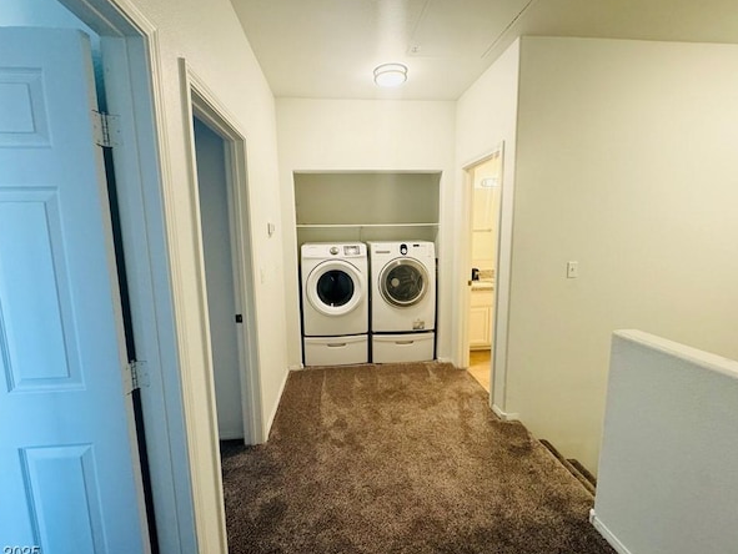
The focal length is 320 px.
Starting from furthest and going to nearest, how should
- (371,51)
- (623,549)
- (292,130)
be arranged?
1. (292,130)
2. (371,51)
3. (623,549)

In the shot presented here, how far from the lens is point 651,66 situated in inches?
85.7

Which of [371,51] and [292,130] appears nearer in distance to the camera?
[371,51]

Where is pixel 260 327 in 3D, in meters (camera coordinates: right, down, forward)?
(-0.73, 0.34, 2.12)

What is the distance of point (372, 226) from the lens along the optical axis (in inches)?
142

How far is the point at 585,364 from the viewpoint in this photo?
2.42 m

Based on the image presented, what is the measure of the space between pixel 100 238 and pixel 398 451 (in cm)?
199

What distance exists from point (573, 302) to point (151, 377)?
256 centimetres

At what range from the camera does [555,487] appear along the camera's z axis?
1.83m

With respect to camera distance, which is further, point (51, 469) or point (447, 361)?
point (447, 361)

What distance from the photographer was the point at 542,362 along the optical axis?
2380mm

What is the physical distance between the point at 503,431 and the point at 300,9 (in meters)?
2.95

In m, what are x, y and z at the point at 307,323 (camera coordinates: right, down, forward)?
(-0.63, 0.47, 3.25)

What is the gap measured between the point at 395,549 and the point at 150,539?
1.00 metres

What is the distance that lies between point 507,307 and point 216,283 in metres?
2.00

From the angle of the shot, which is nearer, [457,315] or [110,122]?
[110,122]

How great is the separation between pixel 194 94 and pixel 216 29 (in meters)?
0.50

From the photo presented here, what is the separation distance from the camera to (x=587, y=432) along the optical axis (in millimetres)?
2537

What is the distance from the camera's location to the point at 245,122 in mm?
1871

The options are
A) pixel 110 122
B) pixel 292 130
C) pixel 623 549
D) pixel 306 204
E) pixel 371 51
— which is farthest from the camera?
pixel 306 204

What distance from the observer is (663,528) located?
126 cm

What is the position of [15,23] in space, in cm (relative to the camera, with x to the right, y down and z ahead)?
(-104, -75, 89)

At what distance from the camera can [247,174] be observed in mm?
1857
